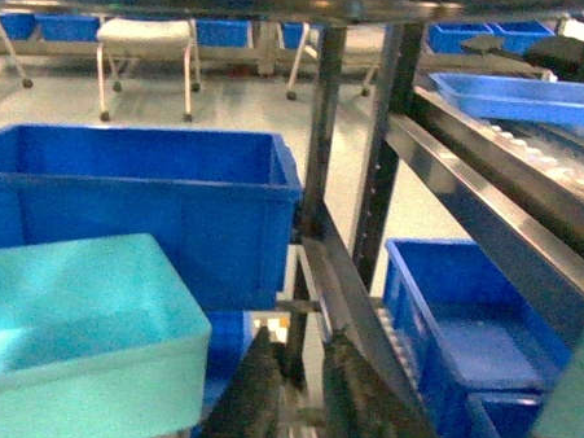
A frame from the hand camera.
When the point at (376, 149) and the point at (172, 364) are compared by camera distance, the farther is the point at (376, 149).
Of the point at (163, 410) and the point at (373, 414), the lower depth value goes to the point at (373, 414).
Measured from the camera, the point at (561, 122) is 95 centimeters away.
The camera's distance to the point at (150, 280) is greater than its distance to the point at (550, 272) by 21 centimeters.
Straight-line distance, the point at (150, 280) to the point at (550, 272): 42 centimeters.
